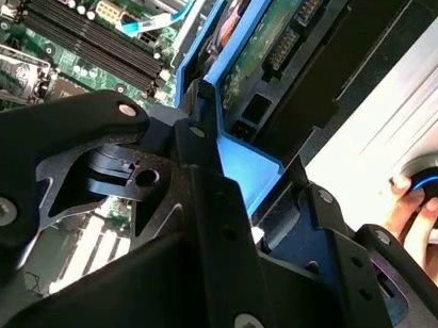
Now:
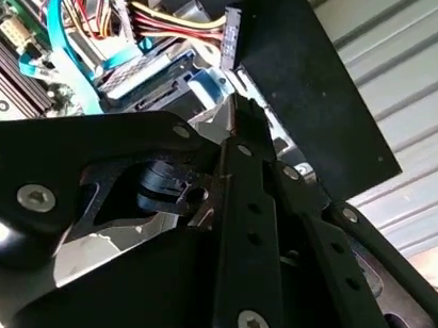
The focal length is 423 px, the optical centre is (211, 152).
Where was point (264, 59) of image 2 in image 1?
out of view
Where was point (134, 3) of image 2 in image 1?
out of view
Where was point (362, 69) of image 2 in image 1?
out of view
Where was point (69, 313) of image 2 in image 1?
on the gripper
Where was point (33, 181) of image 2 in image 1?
on the gripper
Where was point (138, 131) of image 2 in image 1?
on the gripper
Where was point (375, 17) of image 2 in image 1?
out of view
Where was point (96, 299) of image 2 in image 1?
on the gripper
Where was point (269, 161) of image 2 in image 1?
moved
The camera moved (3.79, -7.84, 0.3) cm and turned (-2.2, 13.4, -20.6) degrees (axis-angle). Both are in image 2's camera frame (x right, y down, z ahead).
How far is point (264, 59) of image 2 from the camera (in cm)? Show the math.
Match in image 1: out of view, so can't triangulate
Depth by eye ≈ 17.4 cm
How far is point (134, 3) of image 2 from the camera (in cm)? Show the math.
Match in image 1: out of view, so can't triangulate
Depth by eye ≈ 16.7 cm
